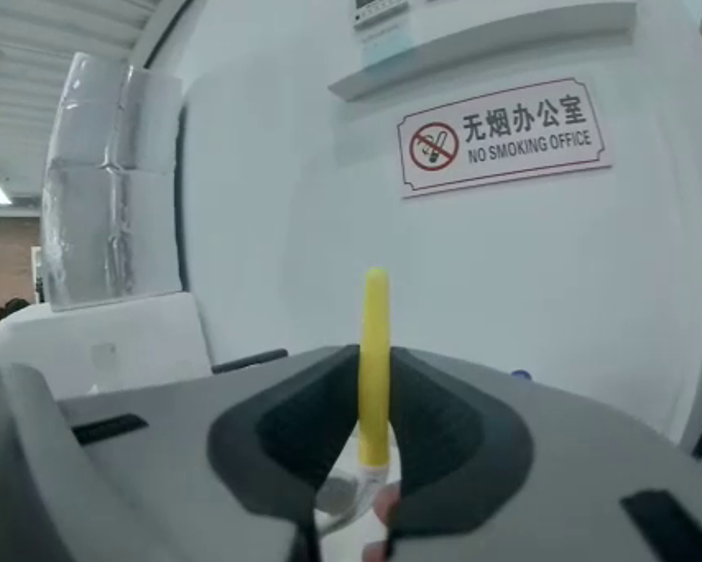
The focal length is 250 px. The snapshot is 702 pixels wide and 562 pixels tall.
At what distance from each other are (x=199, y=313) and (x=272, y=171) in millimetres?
456

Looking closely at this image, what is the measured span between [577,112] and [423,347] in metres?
0.35

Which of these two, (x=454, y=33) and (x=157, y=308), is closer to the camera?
(x=454, y=33)

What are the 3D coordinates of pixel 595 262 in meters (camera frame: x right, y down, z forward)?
(0.259, -0.007, 0.194)

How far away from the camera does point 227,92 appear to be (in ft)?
1.61

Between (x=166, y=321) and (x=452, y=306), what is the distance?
2.108 ft

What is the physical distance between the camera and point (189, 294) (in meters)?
0.64

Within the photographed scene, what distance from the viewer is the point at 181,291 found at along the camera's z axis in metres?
0.65

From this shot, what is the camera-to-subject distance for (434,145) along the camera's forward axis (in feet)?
0.88

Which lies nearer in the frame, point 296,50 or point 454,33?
point 454,33

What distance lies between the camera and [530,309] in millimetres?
243

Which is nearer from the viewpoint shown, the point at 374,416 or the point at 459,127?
the point at 374,416

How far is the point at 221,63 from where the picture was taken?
1.661 feet

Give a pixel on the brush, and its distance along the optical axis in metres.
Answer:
(374, 365), 0.111 metres

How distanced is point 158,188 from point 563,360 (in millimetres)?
931

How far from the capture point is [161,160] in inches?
23.02

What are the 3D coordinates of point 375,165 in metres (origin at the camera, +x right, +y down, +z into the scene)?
(0.033, -0.161, 0.319)

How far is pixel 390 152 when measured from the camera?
30.3 cm
